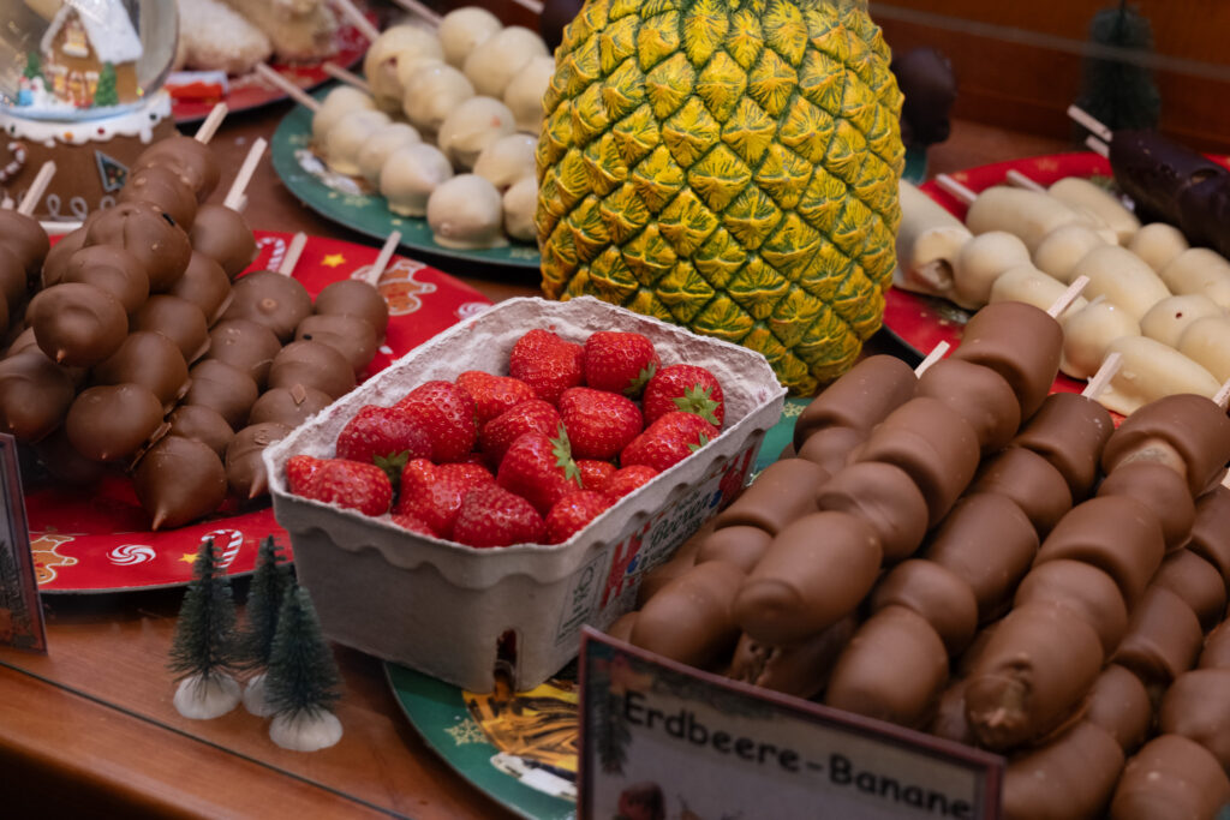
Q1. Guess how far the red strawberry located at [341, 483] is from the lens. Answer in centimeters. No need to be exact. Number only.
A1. 64

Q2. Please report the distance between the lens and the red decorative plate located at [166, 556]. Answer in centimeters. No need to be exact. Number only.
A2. 71

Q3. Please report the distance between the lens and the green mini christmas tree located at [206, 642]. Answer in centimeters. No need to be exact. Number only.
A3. 64

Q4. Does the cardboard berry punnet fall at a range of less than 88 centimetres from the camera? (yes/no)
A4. Yes

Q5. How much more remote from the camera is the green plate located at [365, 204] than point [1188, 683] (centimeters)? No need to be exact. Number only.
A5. 43

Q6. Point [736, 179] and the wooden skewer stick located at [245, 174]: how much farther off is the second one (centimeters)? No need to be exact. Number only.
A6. 14

